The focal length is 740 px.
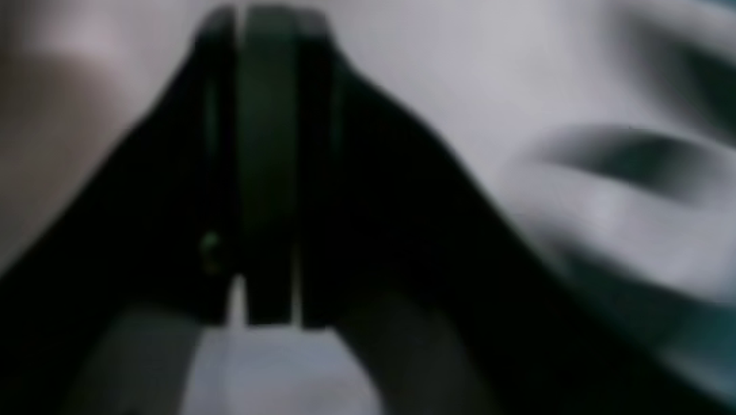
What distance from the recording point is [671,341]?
0.196 m

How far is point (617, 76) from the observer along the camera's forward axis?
0.653 ft

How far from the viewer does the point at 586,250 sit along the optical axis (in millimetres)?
196

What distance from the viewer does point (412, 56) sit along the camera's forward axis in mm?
193

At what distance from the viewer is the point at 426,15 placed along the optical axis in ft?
0.639

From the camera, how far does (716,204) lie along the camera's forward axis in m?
0.200

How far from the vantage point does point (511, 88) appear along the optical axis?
19.6 cm

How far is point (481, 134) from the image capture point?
0.640ft

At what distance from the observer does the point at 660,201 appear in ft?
0.653
